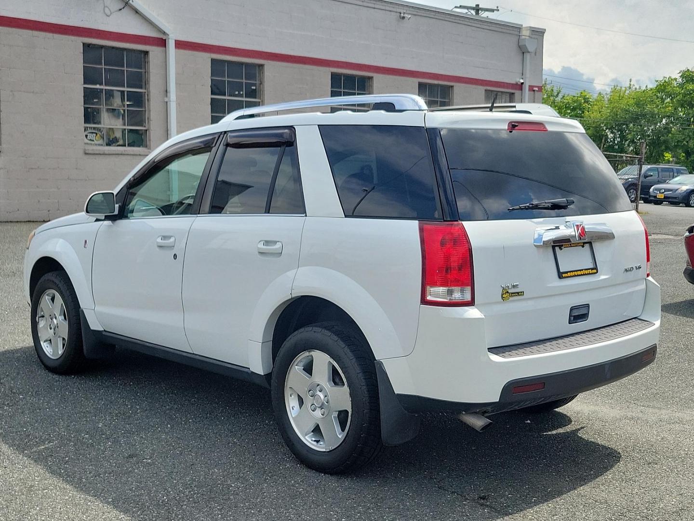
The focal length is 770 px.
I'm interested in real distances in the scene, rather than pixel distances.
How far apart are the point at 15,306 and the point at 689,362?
694 centimetres

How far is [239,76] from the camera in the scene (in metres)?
19.7

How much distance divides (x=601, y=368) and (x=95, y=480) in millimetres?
2680

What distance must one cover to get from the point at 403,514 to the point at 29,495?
1859mm

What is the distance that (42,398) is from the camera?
17.7 feet

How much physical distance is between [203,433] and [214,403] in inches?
24.2

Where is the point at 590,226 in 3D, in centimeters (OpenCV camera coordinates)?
(128, -18, 407)

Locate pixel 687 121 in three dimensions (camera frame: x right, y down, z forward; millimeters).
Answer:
(31796, -12984, 72312)

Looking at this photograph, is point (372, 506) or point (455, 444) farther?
point (455, 444)

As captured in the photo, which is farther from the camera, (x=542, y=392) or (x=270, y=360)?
(x=270, y=360)

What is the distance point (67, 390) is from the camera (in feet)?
18.5

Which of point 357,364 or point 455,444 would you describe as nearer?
point 357,364

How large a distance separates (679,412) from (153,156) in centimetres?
402

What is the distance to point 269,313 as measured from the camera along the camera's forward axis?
434 centimetres

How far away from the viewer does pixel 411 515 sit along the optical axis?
11.9 ft

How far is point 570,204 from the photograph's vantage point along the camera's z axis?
409 cm

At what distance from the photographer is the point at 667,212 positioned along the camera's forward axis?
95.2 feet

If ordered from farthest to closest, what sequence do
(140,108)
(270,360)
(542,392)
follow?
(140,108), (270,360), (542,392)

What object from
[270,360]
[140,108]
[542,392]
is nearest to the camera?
[542,392]

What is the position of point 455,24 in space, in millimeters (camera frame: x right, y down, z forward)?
(3355, -7283, 23906)

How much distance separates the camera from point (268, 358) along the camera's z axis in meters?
4.48

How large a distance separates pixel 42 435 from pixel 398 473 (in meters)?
2.18

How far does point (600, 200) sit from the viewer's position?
14.0 ft
